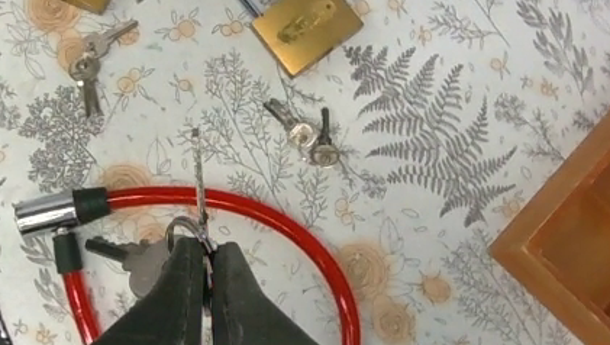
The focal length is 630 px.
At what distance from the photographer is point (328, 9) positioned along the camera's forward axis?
456 millimetres

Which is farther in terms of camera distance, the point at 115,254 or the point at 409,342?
the point at 409,342

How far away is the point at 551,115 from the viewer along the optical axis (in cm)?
49.2

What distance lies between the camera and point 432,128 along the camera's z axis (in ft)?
1.552

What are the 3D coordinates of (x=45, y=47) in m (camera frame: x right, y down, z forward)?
(-0.187, -0.091, 0.430)

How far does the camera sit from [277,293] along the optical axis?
433 millimetres

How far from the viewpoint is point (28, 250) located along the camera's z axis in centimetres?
40.5

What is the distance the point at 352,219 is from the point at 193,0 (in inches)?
7.75

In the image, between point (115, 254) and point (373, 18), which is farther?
point (373, 18)

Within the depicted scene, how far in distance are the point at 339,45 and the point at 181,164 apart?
14.3 centimetres

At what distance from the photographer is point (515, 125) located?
485 millimetres

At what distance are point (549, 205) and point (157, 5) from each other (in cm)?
30.5

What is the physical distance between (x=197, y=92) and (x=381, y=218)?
15.8cm

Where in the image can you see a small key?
[197, 176]

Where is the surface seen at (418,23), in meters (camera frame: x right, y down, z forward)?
(0.082, -0.111, 0.485)

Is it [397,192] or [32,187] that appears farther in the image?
[397,192]

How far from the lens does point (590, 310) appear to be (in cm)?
41.9

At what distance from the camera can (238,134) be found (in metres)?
0.446
